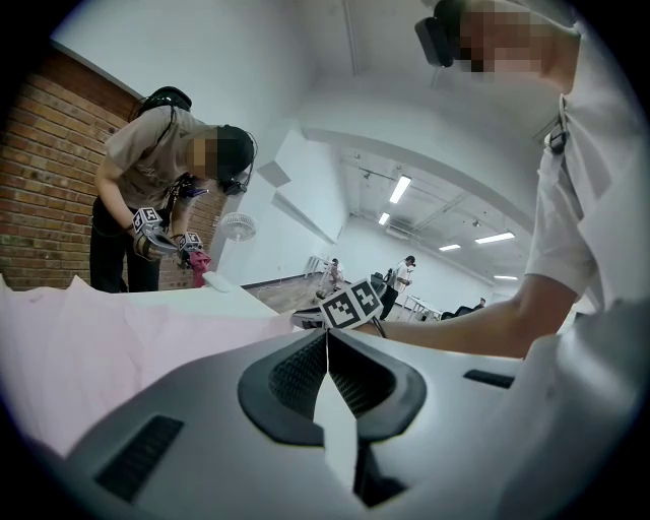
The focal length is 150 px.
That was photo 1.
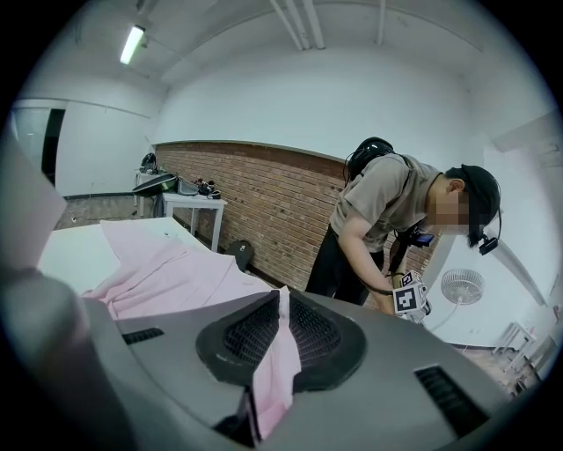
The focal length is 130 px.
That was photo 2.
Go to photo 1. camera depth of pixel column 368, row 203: 4.78 meters.
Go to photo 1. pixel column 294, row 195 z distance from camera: 2.15 meters.
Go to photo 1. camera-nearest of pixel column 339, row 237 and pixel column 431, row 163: Pixel column 431, row 163.
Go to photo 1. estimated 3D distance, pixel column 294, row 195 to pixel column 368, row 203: 3.32 meters.
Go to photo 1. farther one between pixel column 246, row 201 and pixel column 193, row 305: Pixel column 246, row 201.
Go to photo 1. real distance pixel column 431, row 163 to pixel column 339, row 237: 4.31 meters.
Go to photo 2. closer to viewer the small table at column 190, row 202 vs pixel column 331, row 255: Pixel column 331, row 255.
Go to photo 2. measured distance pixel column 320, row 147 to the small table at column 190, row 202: 1.17 meters.
